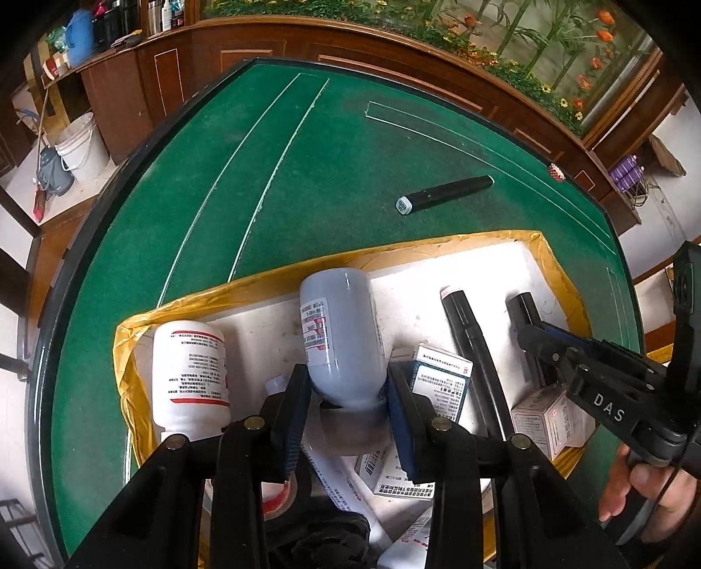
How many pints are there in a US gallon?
There are eight pints in a US gallon.
does the box located at (x=553, y=263) sit further than 40 cm away from the lens
Yes or no?
No.
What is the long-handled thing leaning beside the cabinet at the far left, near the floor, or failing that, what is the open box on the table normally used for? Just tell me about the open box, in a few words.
Holding and carrying items
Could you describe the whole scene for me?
A black gripper is holding a pale grey bottle above an open box edged with yellow tape, which contains other bottles, small cartons and dark stick-shaped items. The box sits on a green table with white lines and a black rim, and a second gripper marked DAS is held by a hand on the right. Behind the table are wooden cabinets, a display of flowers and greenery, and a white bucket on the floor.
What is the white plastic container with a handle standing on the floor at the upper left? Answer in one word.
Bucket
